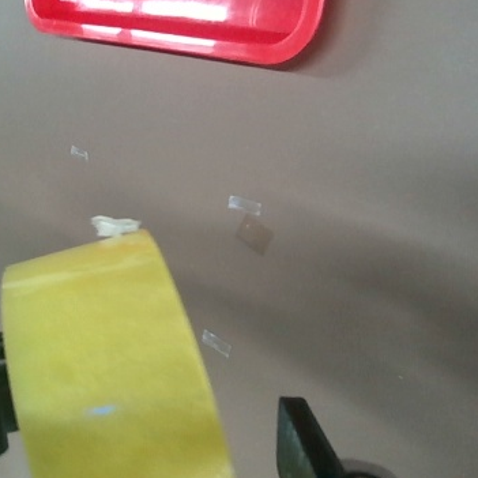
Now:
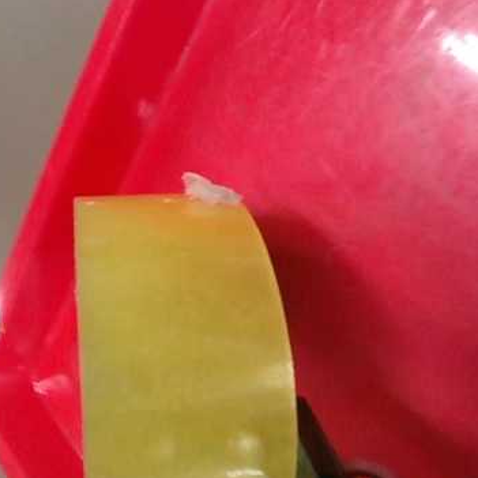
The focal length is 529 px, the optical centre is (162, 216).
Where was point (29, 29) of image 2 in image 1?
[477, 233]
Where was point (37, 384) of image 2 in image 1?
out of view
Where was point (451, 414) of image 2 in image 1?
out of view
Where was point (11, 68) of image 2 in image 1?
[457, 269]
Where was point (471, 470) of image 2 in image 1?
out of view
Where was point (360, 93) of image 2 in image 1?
out of view
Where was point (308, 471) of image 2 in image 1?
on the gripper
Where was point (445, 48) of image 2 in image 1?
out of view
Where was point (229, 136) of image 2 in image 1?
out of view
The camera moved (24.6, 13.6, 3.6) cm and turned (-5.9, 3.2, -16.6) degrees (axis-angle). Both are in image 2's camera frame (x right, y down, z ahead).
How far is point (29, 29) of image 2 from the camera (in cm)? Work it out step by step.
In image 1: (477, 233)
Lens distortion: small
With the camera's turn undone = (477, 233) rotated by (5.9, -3.2, 16.6) degrees = (427, 262)
Parallax in x = 427 - 29 = 398 px
Pixels from centre = 427 - 162 = 265 px
Depth = (focal length · move right - pixels from centre · move ahead) / parallax = (529 · 24.6 - 265 · 3.6) / 398 = (13013.4 - 954) / 398 = 12059.4 / 398 = 30.3 cm
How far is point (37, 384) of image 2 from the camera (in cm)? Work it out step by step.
In image 1: out of view, so can't triangulate
Depth by eye ≈ 29.9 cm
